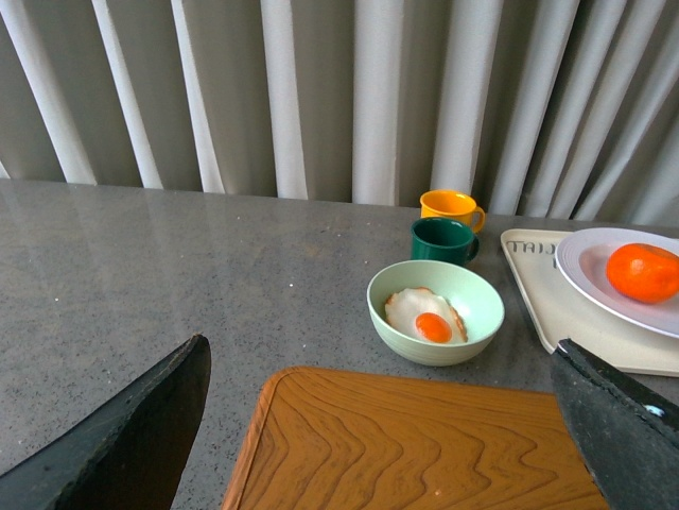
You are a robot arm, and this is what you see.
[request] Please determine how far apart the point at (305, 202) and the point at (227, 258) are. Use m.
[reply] Roughly 0.202 m.
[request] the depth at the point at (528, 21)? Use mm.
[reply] 542 mm, roughly.
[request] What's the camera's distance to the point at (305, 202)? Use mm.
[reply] The point at (305, 202) sits about 716 mm away.
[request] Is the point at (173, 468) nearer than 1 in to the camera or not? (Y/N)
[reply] N
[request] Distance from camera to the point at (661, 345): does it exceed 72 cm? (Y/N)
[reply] N
